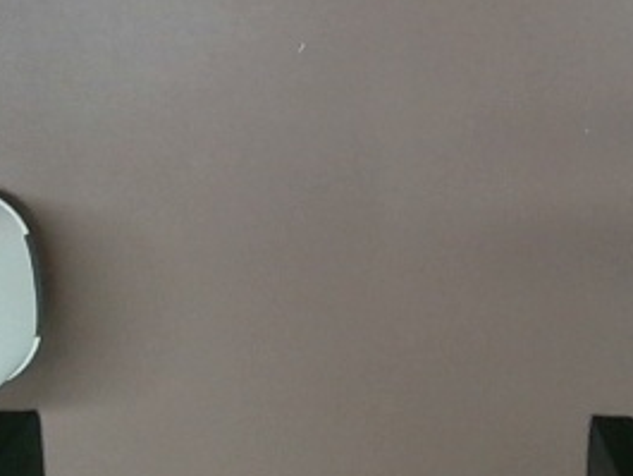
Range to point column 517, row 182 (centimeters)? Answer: That's 61.6 centimeters.
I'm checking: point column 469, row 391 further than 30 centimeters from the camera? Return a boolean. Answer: True
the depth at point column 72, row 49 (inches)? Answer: Depth: 24.4 inches.
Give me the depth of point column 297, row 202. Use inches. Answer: I'd say 24.8 inches.
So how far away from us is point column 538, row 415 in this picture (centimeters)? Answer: The depth is 64.8 centimeters.
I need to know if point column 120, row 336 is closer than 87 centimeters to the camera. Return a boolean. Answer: True
